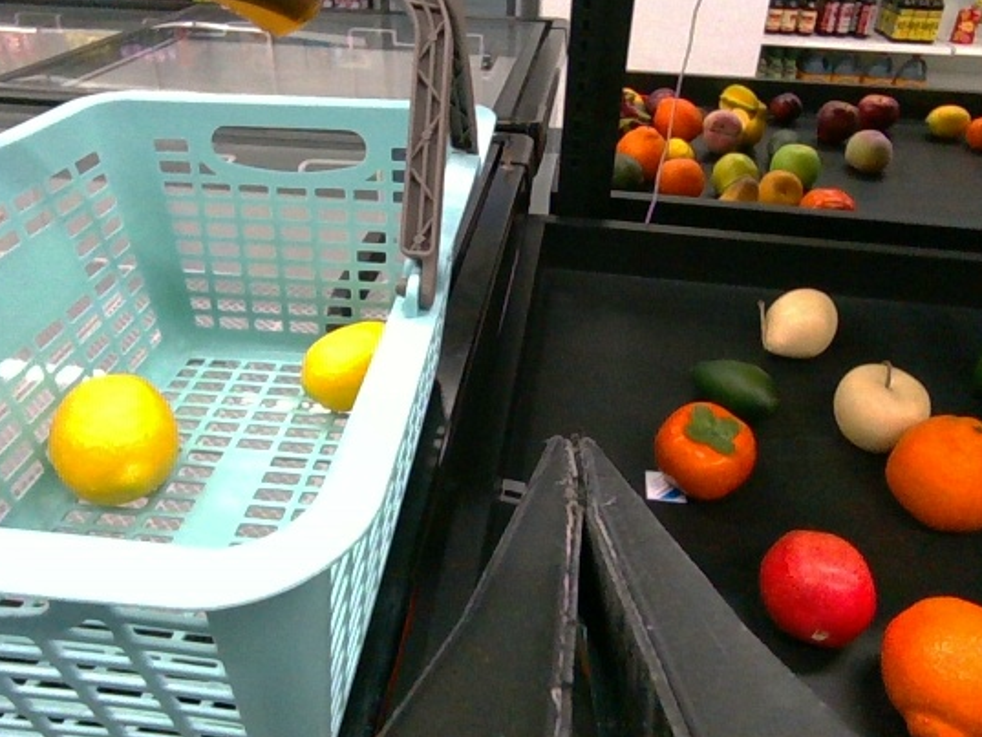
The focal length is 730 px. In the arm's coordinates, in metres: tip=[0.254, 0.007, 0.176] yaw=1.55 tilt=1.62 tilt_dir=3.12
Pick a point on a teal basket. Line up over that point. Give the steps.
Teal basket: at (192, 566)
Spot straight below the gripper: below the picture
Error right in the picture ≈ -0.077 m
Error up in the picture ≈ 0.039 m
Picture right, in the arm's axes = (cos(yaw), sin(yaw)) = (cos(1.55), sin(1.55)) = (0.021, 1.000)
Picture up, in the arm's axes = (-sin(yaw), cos(yaw)) = (-1.000, 0.021)
Move = error right × picture right + error up × picture up = -0.077 × (0.021, 1.000) + 0.039 × (-1.000, 0.021) = (-0.041, -0.076) m
Target = tip + move = (0.254, 0.007) + (-0.041, -0.076) = (0.213, -0.069) m
Distance to move = √((-0.041)² + (-0.076)²) = 0.086 m
Lined up to begin with (within 0.02 m)? 0.086 ≥ 0.02, so no
